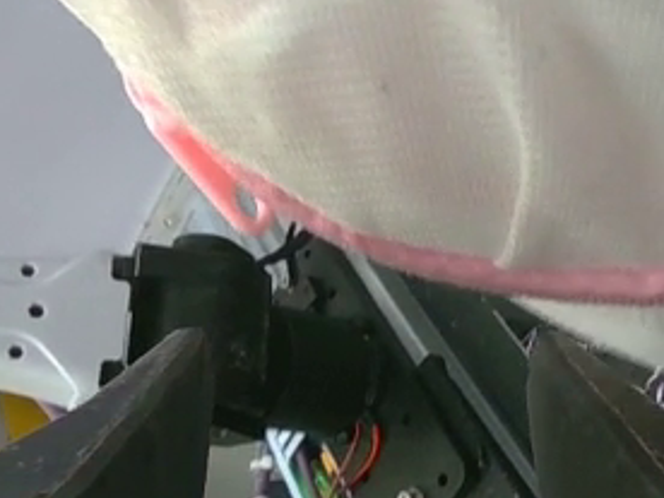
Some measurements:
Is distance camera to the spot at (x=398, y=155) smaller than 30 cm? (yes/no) yes
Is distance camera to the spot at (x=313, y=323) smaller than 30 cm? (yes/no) no
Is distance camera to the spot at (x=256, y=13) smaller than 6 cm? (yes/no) no
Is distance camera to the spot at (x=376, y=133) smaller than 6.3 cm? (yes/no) no
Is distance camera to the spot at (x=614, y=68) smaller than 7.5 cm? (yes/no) no
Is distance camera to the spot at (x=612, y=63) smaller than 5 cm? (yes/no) no
